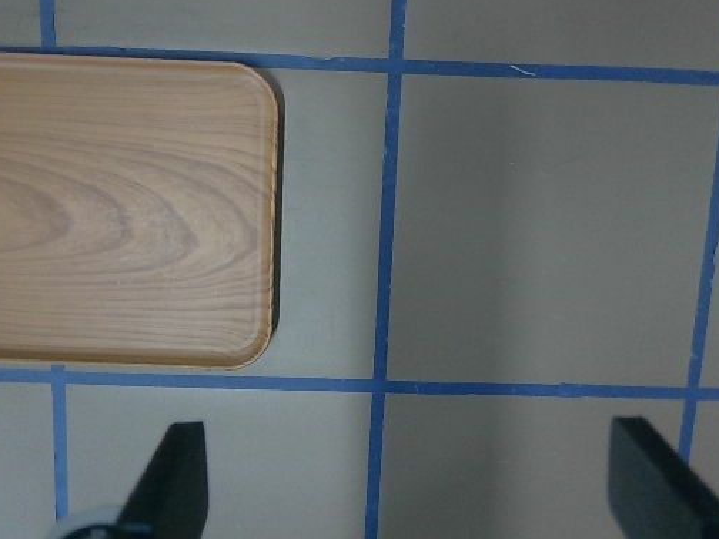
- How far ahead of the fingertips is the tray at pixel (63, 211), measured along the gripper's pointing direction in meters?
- The forward offset of the tray from the gripper's fingertips along the approach axis is 0.320 m.
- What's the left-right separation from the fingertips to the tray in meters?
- I need to move sideways to line up with the tray, and the move is 0.223 m left.
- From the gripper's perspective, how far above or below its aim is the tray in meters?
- In the gripper frame, the vertical correction needed to align with the tray is 0.012 m up.
